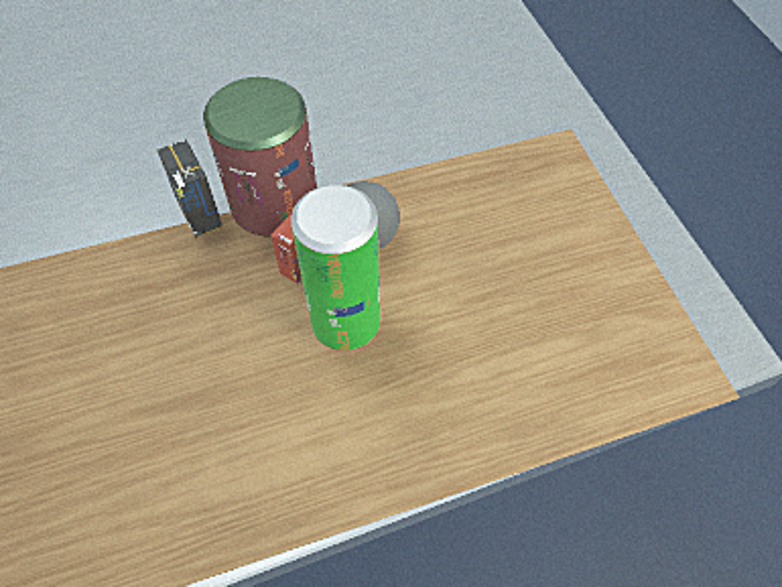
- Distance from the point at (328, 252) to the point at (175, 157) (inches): 7.8 inches
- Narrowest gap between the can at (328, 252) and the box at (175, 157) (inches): 4.4 inches
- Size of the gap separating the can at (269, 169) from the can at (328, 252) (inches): 2.7 inches
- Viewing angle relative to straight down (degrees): 32 deg
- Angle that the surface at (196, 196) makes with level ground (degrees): 90 deg
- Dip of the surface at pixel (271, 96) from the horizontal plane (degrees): 0 deg
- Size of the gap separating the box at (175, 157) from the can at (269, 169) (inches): 0.4 inches
